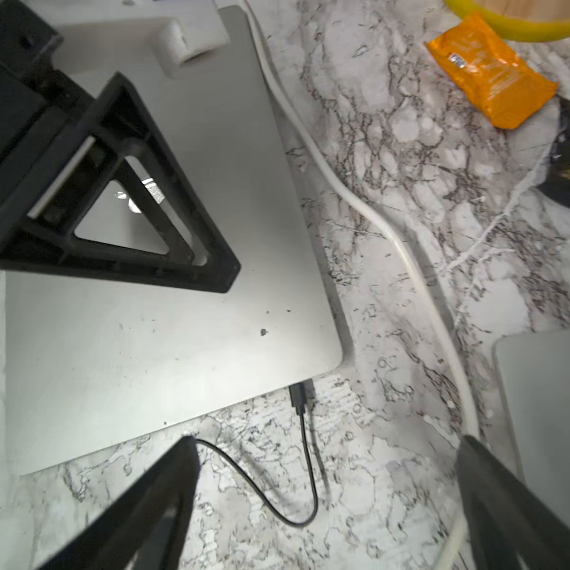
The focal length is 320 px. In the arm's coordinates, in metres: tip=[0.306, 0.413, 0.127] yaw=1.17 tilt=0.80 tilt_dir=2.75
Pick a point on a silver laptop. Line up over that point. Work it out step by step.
Silver laptop: at (161, 356)
Spot straight below the gripper: (335, 425)
Offset right in the picture: about -0.111 m
Offset up in the picture: about 0.038 m
Picture right, in the arm's axes = (cos(yaw), sin(yaw)) = (cos(1.17), sin(1.17)) = (0.390, 0.921)
Picture up, in the arm's axes = (-sin(yaw), cos(yaw)) = (-0.921, 0.390)
Move = offset right * picture right + offset up * picture up = -0.111 * (0.390, 0.921) + 0.038 * (-0.921, 0.390) = (-0.078, -0.087) m
Target = tip + move = (0.306, 0.413) + (-0.078, -0.087) = (0.228, 0.326) m
Distance to move = sqrt((-0.078)^2 + (-0.087)^2) = 0.117 m
Already lined up (within 0.02 m)? 0.117 >= 0.02, so no
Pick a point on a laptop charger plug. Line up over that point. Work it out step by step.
Laptop charger plug: at (301, 394)
Spot straight below the gripper: (335, 425)
Offset right in the picture: about -0.021 m
Offset up in the picture: about 0.017 m
Picture right, in the arm's axes = (cos(yaw), sin(yaw)) = (cos(1.17), sin(1.17)) = (0.390, 0.921)
Picture up, in the arm's axes = (-sin(yaw), cos(yaw)) = (-0.921, 0.390)
Move = offset right * picture right + offset up * picture up = -0.021 * (0.390, 0.921) + 0.017 * (-0.921, 0.390) = (-0.024, -0.013) m
Target = tip + move = (0.306, 0.413) + (-0.024, -0.013) = (0.282, 0.400) m
Distance to move = sqrt((-0.024)^2 + (-0.013)^2) = 0.027 m
Already lined up (within 0.02 m)? 0.027 >= 0.02, so no
